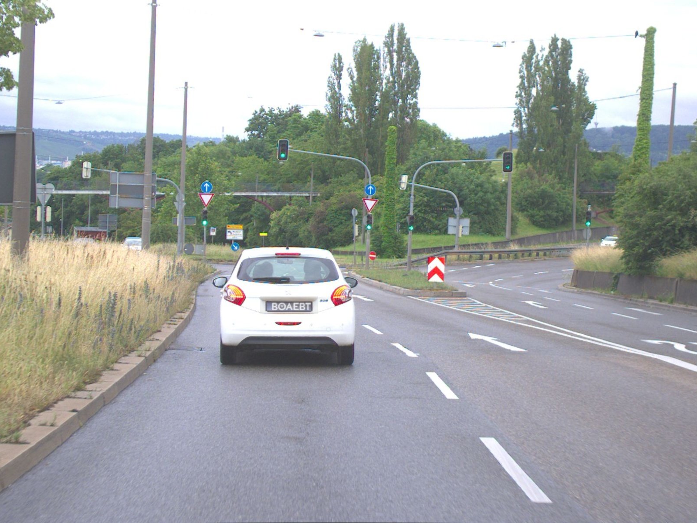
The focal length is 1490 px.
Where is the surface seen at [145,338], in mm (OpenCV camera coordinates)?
(-2615, 990, 19213)

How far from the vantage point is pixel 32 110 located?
31.9 m

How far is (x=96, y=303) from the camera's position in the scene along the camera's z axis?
19.8m

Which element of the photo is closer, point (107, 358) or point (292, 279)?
point (107, 358)

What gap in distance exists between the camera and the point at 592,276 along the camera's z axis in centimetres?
6952

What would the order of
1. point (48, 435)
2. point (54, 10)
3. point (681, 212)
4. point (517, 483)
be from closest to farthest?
point (517, 483) → point (48, 435) → point (54, 10) → point (681, 212)

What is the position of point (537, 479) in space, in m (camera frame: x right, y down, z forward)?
(1.26, 1.44, 9.94)

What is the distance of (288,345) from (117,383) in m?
3.16

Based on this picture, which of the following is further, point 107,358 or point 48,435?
point 107,358

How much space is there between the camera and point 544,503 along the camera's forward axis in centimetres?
897

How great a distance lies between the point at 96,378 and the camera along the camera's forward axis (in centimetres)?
1439

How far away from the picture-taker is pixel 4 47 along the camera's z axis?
86.3ft

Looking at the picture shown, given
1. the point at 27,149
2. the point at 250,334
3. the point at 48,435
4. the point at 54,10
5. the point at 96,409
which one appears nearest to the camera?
the point at 48,435

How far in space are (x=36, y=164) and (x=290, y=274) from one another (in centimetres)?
1586

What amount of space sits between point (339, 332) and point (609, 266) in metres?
49.9

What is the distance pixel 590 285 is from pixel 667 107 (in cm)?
885

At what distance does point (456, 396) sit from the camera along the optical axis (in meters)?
15.3

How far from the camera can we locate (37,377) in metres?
13.2

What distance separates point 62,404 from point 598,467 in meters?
4.47

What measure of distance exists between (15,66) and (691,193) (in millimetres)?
32887

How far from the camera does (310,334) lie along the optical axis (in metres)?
17.4

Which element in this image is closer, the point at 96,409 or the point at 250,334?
the point at 96,409

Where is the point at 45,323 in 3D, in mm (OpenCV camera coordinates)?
(-3485, 706, 17083)
